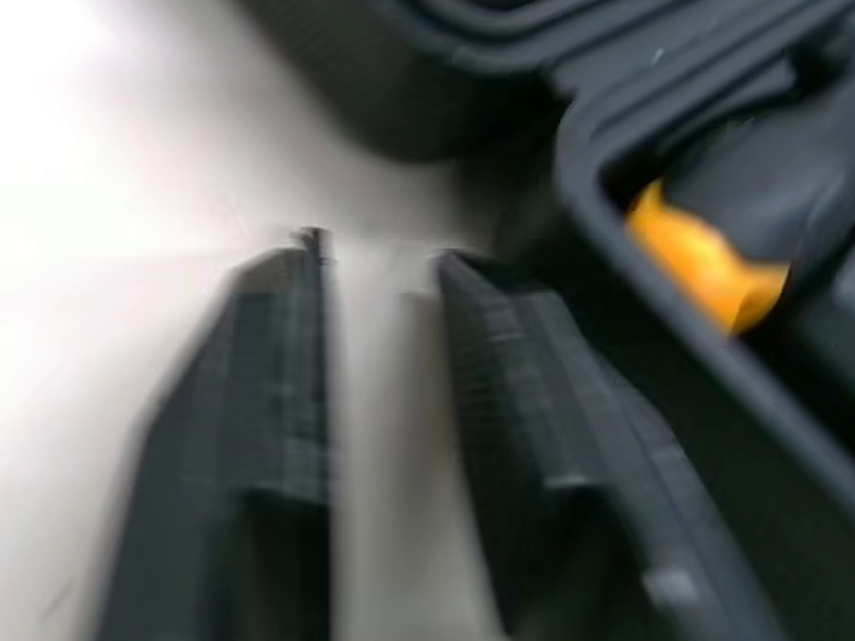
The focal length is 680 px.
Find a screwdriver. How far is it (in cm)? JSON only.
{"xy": [751, 213], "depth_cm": 8.8}
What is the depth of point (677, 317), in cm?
7.6
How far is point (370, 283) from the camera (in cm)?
10.5
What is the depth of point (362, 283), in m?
0.104
